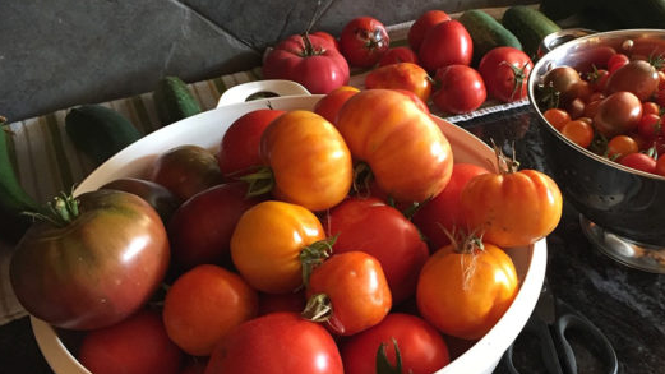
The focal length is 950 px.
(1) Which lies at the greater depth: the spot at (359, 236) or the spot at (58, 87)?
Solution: spot at (58, 87)
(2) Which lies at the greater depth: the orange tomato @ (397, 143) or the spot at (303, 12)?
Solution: spot at (303, 12)
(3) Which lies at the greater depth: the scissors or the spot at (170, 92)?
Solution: spot at (170, 92)
